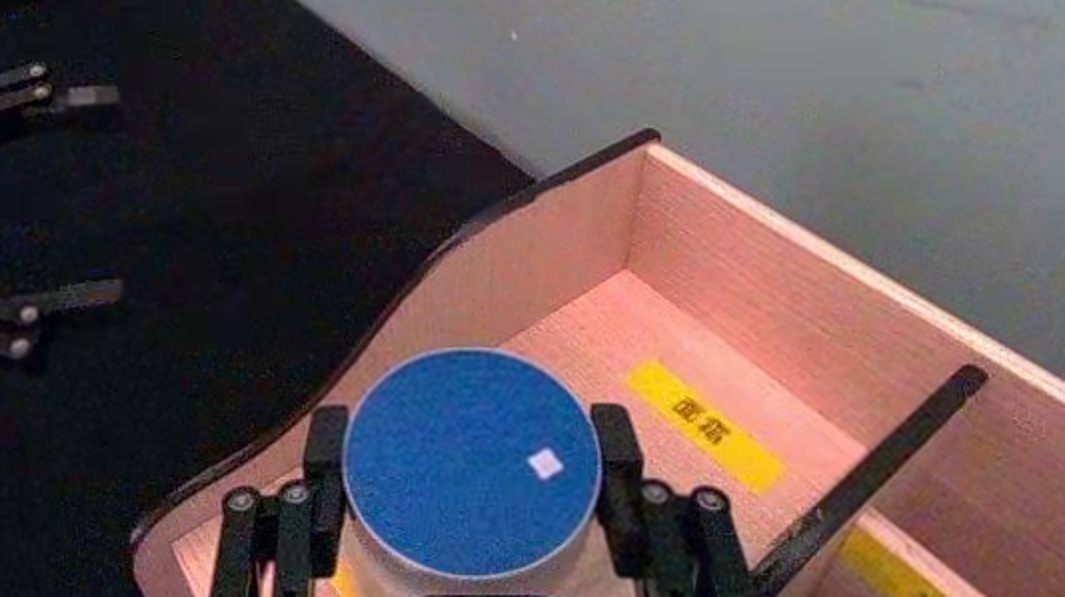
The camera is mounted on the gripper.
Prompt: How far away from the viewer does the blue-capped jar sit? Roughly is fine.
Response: 14 cm

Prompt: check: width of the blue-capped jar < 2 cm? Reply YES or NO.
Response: NO

